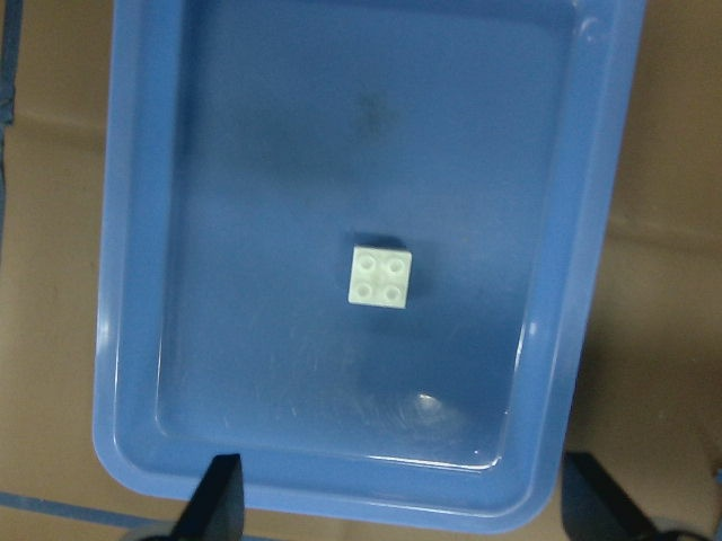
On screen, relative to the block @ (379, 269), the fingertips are lower.
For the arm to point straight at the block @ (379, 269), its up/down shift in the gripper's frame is 1.7 inches up.
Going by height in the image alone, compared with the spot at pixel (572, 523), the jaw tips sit higher.
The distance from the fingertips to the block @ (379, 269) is 5.7 inches.
